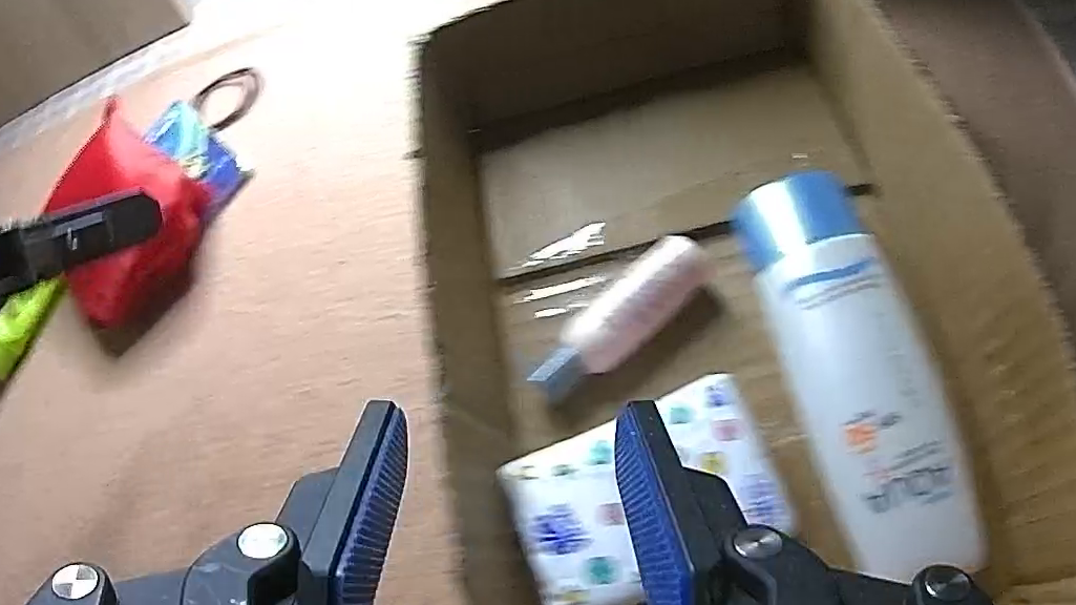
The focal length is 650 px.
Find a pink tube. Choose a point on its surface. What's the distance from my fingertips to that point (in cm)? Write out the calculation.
Where the fingertips would meet: pixel (514, 431), depth ≈ 12.9 cm
Pink tube: pixel (637, 307), depth ≈ 21.4 cm
Forward = object depth − fingertip depth = 21.4 − 12.9 = 8.5 cm
Right of the fingertips ≈ 4.2 cm
Down from the fingertips ≈ -1.8 cm
Straight-line distance = √(forward² + right² + down²) = √(8.5² + 4.2² + (-1.8)²) = 9.7 cm
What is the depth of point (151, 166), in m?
0.299
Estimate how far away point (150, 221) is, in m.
0.197
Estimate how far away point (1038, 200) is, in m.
0.199
